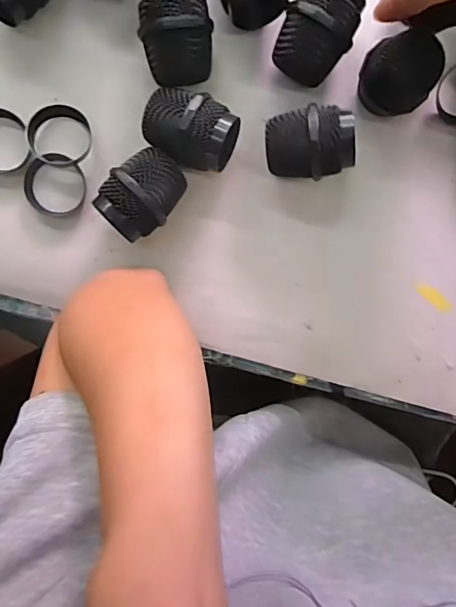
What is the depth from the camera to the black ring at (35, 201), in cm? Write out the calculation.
Opposite edges: (55, 153), (55, 217)
True span parallel to the image plane ≈ 4.6 cm
Span in the image = 217 - 153 = 64 px
Focal length ≈ 470 px
Distance from the camera = focal length · true span / span in the image = 470 · 4.6 / 64 = 33.8 cm
